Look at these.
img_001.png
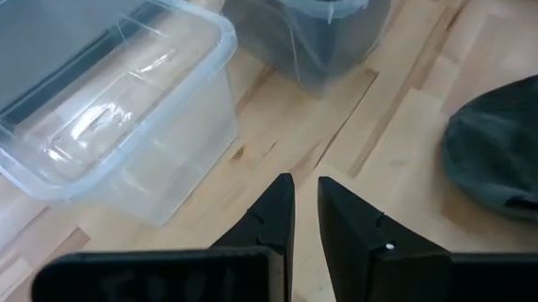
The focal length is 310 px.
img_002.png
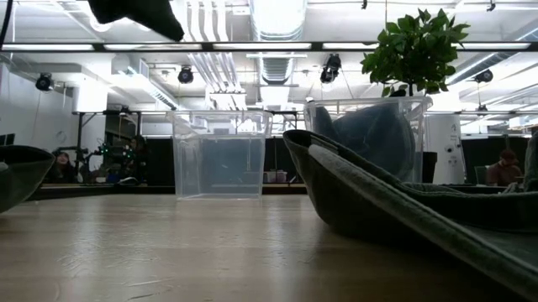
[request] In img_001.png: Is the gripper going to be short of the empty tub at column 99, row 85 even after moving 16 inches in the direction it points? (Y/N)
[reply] N
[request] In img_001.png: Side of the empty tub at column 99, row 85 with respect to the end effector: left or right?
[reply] Left
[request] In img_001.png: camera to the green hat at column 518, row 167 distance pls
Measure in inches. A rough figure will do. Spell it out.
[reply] Twelve inches
